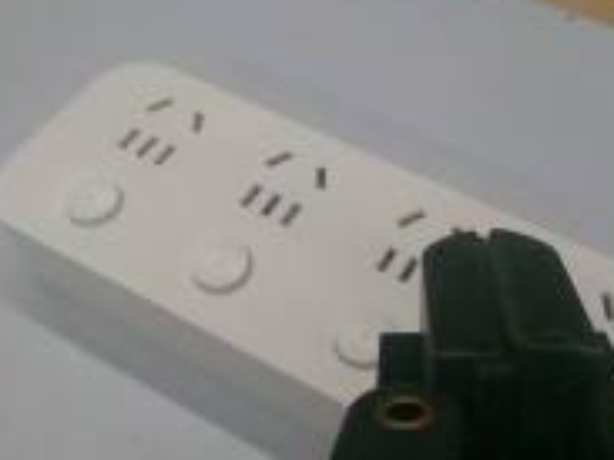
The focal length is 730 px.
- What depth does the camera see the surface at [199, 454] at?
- approx. 194 mm
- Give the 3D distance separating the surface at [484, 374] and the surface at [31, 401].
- approx. 166 mm
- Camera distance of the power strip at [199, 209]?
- approx. 197 mm
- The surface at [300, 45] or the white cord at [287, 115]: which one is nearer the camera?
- white cord not visible
